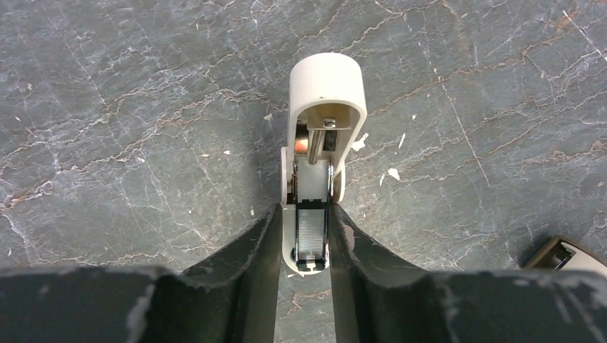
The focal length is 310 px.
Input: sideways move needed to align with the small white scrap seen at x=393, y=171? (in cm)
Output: right by 4.6 cm
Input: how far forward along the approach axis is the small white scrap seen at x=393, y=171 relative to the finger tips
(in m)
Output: approx. 0.021 m
